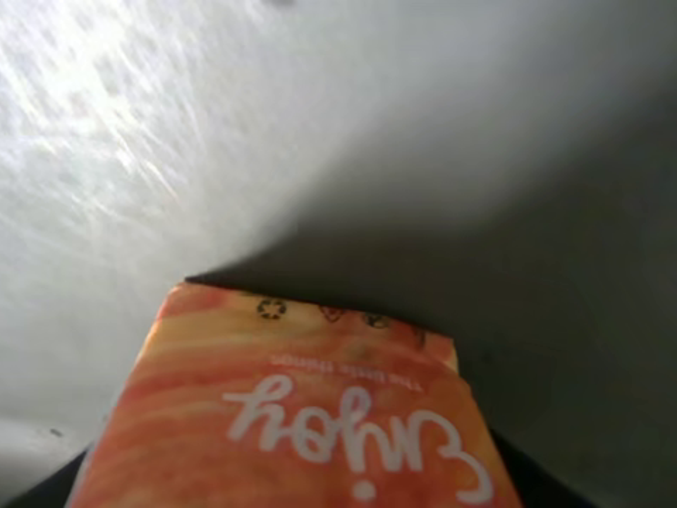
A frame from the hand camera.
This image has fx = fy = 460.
the orange packet at (298, 381) camera distance - 6.7 centimetres
Distance (the point at (553, 401), the orange packet at (298, 381)) - 5.6 centimetres
Euclidean distance the point at (213, 219) to the point at (189, 246) - 0.7 centimetres
the point at (59, 103) to the point at (645, 270) dist - 9.4 centimetres
